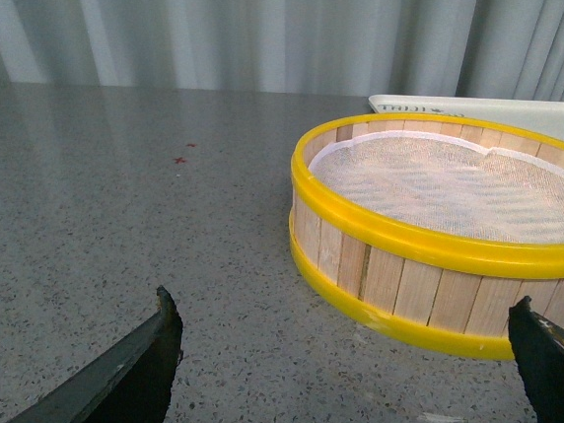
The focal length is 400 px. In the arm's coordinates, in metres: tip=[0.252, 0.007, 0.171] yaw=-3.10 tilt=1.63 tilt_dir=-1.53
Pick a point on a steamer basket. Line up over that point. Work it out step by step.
Steamer basket: at (437, 290)
Where the gripper would land: below the picture
Error right in the picture ≈ 0.054 m
Error up in the picture ≈ 0.073 m
Picture right, in the arm's axes = (cos(yaw), sin(yaw)) = (cos(-3.10), sin(-3.10)) = (-0.999, -0.042)
Picture up, in the arm's axes = (-sin(yaw), cos(yaw)) = (0.042, -0.999)
Move = error right * picture right + error up * picture up = 0.054 * (-0.999, -0.042) + 0.073 * (0.042, -0.999) = (-0.051, -0.075) m
Target = tip + move = (0.252, 0.007) + (-0.051, -0.075) = (0.201, -0.068) m
Length of the move = sqrt((-0.051)^2 + (-0.075)^2) = 0.091 m
Lined up before moving (within 0.02 m)? 0.091 >= 0.02, so no
